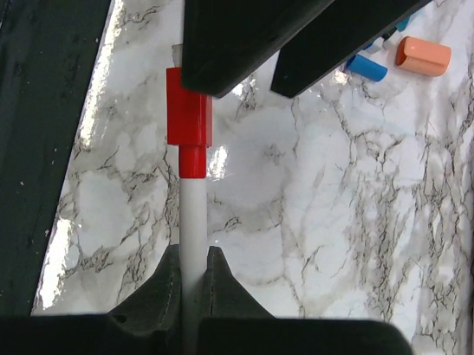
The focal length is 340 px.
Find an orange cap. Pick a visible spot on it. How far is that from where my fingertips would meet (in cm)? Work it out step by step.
Where the fingertips would meet: at (198, 254), depth ≈ 14.9 cm
Orange cap: at (424, 54), depth ≈ 26.0 cm
Forward = object depth − fingertip depth = 26.0 − 14.9 = 11.1 cm
Right of the fingertips ≈ 17.0 cm
Down from the fingertips ≈ -14.0 cm
Total distance = √(forward² + right² + down²) = √(11.1² + 17.0² + (-14.0)²) = 24.7 cm
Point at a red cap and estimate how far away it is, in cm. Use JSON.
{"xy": [190, 121], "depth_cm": 10.2}
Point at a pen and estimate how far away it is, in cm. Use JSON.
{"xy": [193, 217], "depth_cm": 10.7}
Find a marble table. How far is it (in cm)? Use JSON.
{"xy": [296, 225], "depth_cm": 26.5}
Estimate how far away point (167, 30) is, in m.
0.242
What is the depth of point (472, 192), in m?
0.294
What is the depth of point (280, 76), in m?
0.147
